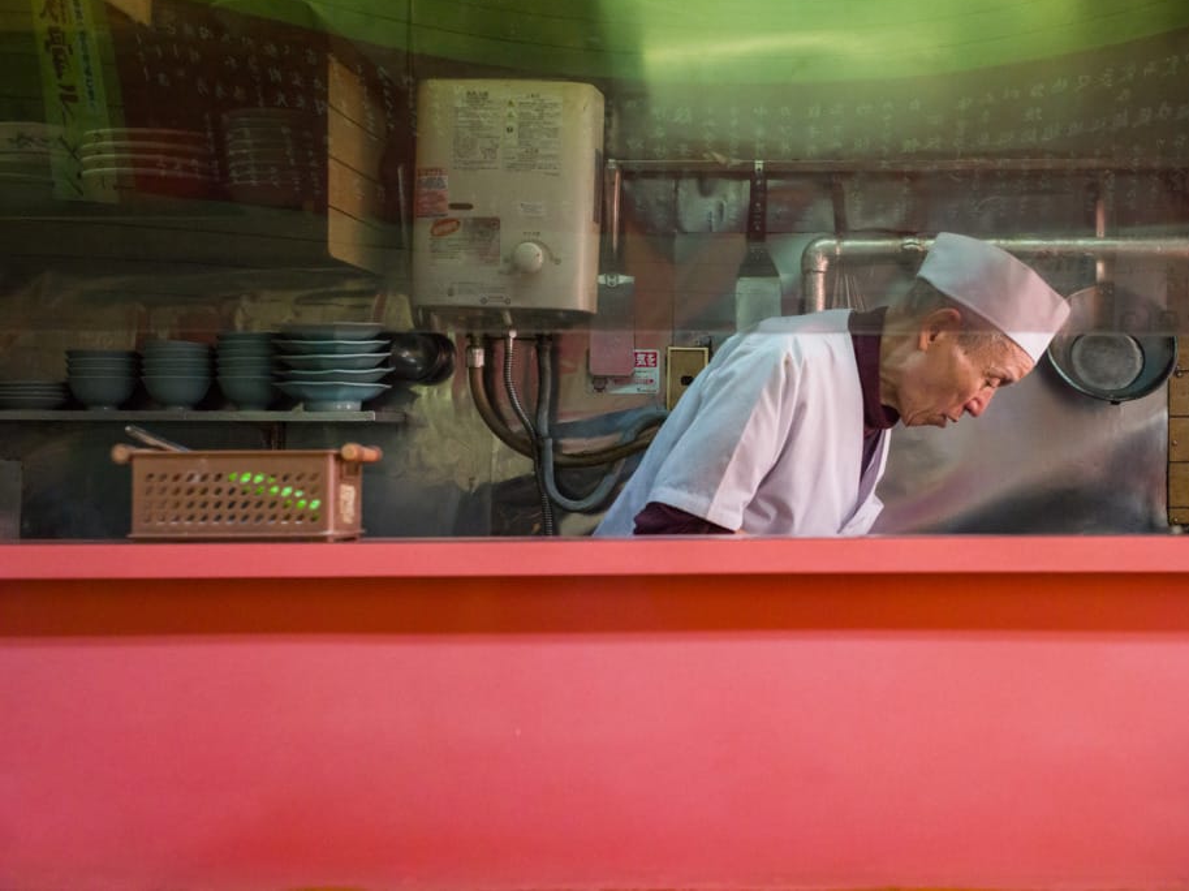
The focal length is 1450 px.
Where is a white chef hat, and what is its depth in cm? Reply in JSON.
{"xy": [995, 289], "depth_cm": 248.9}
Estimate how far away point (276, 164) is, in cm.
245.8
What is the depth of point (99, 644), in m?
2.104
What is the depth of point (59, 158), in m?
2.432
